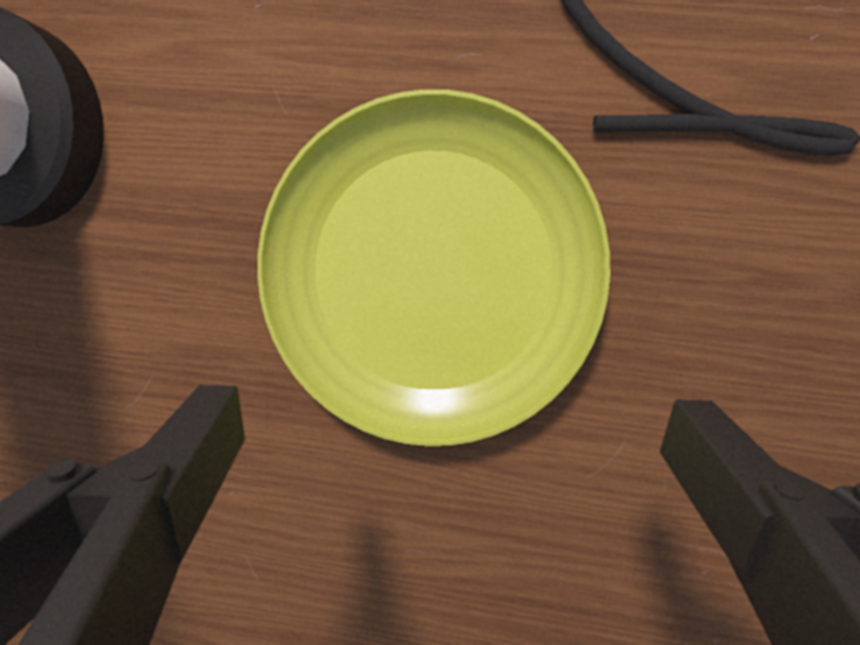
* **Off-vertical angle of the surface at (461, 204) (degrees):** 90
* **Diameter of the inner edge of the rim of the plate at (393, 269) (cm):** 13
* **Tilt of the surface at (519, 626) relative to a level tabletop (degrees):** 0
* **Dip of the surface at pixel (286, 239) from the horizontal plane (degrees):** 37
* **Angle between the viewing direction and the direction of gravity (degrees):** 10
